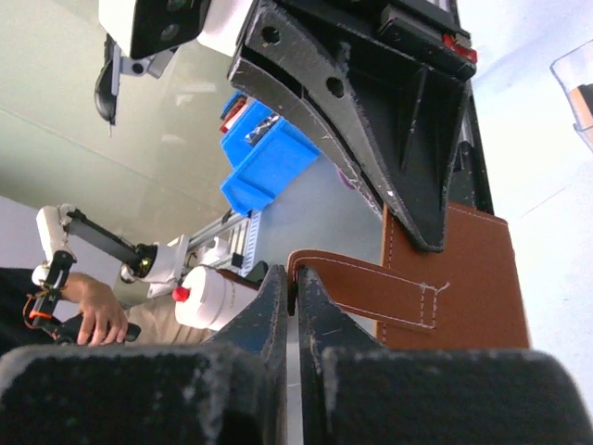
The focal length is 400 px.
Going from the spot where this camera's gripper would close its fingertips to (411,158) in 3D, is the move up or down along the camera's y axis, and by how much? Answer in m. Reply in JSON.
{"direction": "up", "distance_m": 0.046}

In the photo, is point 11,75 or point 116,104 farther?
point 11,75

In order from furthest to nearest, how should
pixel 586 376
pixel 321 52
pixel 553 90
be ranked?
pixel 553 90, pixel 586 376, pixel 321 52

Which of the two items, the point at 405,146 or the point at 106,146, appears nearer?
the point at 405,146

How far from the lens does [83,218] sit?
87.4cm

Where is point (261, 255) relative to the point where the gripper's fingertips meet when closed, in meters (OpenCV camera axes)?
(-0.070, 0.048, 0.653)

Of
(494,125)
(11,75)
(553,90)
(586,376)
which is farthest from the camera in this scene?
(11,75)

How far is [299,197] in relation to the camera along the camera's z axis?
779 millimetres

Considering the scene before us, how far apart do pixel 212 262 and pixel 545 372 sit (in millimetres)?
932

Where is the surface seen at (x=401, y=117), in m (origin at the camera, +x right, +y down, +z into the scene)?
(0.048, -0.048, 0.180)

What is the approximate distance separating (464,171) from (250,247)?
1.568 feet

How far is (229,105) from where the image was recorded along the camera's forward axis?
99.3 cm

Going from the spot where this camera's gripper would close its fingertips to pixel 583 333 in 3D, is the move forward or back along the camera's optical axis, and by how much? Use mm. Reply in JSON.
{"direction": "forward", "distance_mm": 188}

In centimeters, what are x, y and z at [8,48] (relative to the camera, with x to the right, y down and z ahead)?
(-88.5, -53.4, 121.5)

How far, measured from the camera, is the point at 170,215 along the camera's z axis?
1.86 metres

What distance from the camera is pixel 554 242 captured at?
0.39 m

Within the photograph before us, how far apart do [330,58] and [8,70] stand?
1519mm

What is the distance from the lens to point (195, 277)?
1.953ft

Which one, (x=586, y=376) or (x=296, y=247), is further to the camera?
(x=296, y=247)

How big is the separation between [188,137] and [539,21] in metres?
1.24

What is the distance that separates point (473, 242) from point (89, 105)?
59.40 inches

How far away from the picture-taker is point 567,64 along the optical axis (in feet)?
1.40

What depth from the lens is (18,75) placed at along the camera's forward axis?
1.29 metres

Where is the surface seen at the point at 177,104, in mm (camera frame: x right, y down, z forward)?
(-418, -414, 1395)

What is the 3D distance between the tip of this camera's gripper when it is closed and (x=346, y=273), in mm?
20

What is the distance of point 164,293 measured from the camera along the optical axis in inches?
41.31

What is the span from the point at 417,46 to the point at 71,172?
69.94 inches
